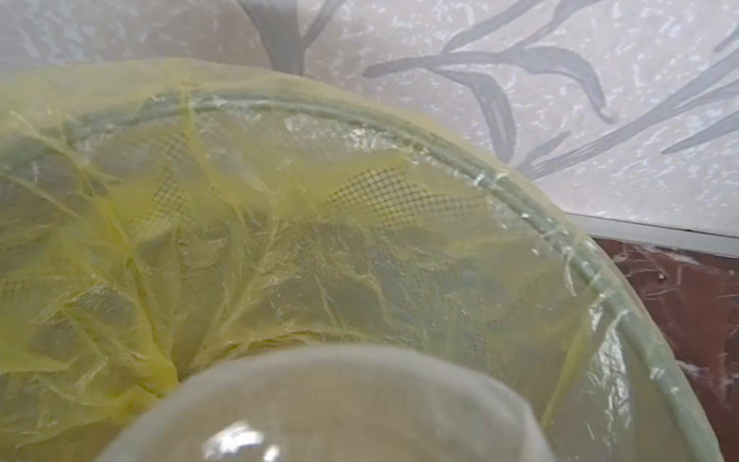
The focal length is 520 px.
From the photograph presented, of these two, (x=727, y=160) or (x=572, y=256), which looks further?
(x=727, y=160)

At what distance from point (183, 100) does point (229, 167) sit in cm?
3.1

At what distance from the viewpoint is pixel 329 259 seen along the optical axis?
25.3 cm

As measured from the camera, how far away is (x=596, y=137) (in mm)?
464

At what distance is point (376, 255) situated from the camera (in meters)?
0.24

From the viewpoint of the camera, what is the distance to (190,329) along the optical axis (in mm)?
293

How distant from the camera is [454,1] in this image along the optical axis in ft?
1.13

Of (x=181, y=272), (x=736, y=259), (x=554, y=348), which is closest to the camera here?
(x=554, y=348)

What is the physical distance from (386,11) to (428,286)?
202 mm

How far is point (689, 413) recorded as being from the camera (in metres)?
0.16

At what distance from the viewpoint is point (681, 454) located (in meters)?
0.16

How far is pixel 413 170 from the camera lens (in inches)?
7.48

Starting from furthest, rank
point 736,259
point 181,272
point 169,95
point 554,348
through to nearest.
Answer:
point 736,259 > point 181,272 > point 554,348 > point 169,95

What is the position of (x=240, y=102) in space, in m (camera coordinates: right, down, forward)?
(-0.045, -0.042, 0.176)

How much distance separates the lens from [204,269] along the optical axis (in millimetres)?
248

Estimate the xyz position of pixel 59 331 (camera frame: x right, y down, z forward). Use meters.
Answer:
(-0.129, 0.039, 0.212)

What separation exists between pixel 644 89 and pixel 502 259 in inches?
11.69

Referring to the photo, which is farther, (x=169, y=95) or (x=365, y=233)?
(x=365, y=233)

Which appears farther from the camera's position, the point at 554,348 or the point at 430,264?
the point at 430,264

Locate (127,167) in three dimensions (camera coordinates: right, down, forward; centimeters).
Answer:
(-8.6, -2.1, 17.7)

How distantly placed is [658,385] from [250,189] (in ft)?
0.49

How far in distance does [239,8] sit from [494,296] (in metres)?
0.26

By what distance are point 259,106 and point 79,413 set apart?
181mm
